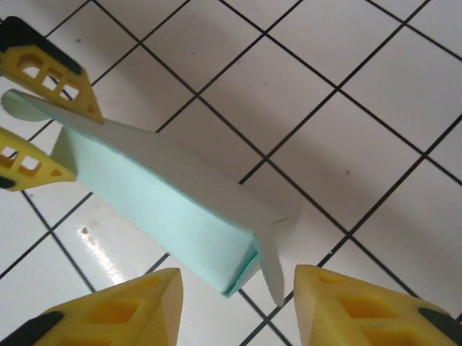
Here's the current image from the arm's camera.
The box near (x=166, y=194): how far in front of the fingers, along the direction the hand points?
About 6.2 cm.
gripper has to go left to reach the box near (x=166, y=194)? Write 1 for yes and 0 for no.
1
